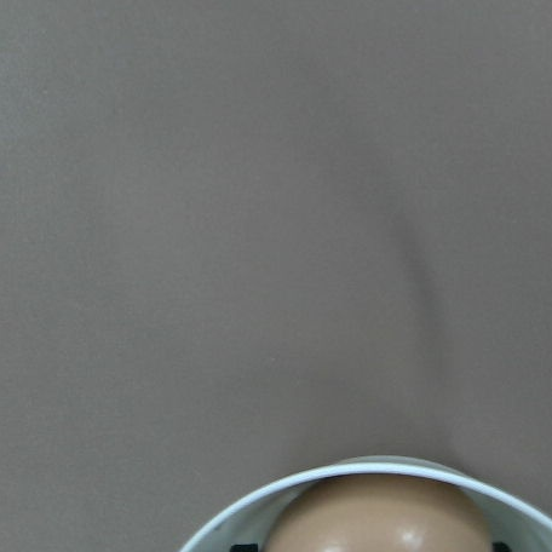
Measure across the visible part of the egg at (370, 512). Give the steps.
Actual size ≈ 5.1 cm
Edges: (282, 512), (481, 512)
Apparent size = 481 - 282 = 199 px
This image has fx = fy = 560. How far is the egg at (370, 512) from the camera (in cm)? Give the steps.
Depth = focal length * actual size / apparent size = 560 * 5.1 / 199 = 14.4 cm
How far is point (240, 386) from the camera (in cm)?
17.2
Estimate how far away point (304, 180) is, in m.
0.171
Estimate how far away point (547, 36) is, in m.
0.163
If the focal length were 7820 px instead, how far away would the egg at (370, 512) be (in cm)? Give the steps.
Depth = focal length * actual size / apparent size = 7820 * 5.1 / 199 = 200.4 cm
